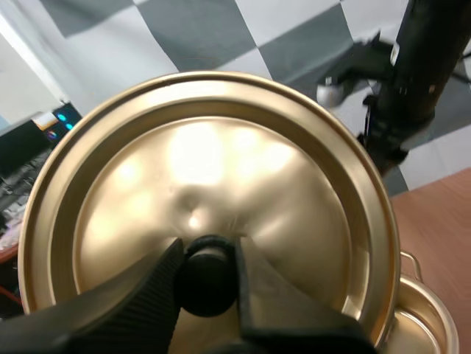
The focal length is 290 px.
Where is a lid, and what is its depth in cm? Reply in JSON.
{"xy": [192, 155], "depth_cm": 14.4}
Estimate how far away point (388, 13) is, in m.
0.478
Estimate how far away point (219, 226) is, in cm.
14.1
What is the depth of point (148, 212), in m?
0.143
